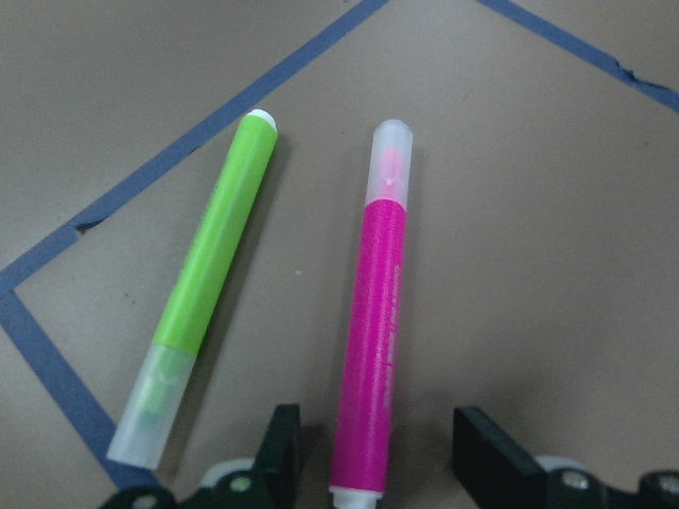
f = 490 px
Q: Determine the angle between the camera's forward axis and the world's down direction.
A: 25 deg
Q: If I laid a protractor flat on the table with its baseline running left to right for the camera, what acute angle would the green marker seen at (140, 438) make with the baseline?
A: 76 deg
